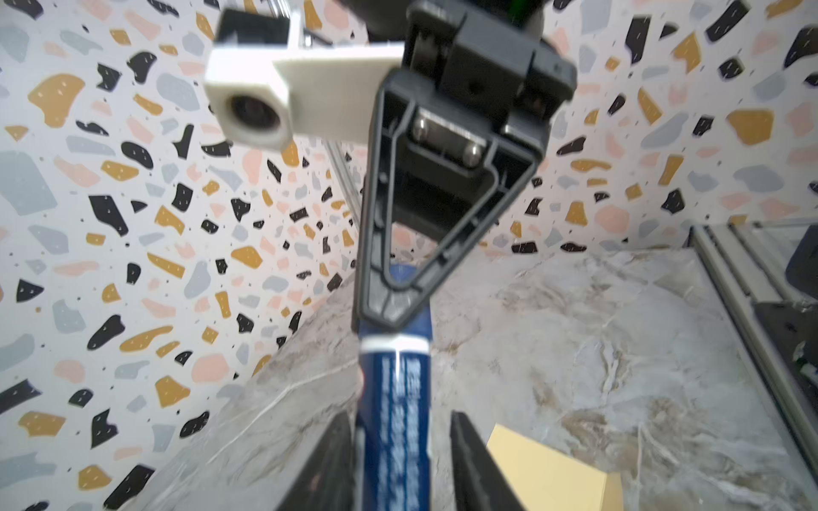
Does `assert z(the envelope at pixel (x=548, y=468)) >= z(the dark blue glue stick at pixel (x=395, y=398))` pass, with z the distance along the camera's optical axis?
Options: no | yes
yes

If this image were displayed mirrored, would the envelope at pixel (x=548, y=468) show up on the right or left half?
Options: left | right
left

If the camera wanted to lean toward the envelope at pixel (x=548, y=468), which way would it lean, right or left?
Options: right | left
right

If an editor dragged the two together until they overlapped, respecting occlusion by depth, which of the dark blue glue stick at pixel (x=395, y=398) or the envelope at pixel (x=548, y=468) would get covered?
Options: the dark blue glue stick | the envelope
the envelope

